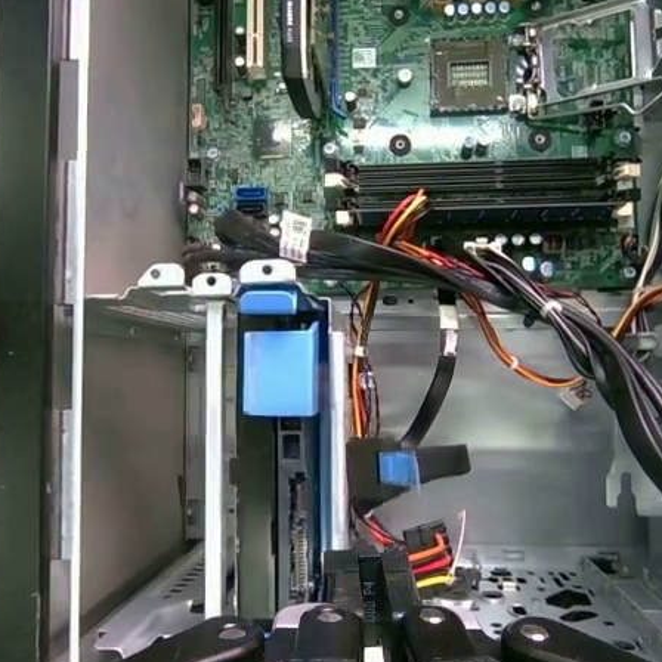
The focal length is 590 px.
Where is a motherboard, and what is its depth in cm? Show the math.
Location: (343, 99)
Edges: (191, 137), (636, 137)
Apparent size = 636 - 191 = 445 px
Actual size: about 24.1 cm
Distance from the camera = focal length * actual size / apparent size = 590 * 24.1 / 445 = 32.0 cm
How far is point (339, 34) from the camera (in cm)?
32.4
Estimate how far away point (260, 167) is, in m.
0.326
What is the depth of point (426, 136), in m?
0.319
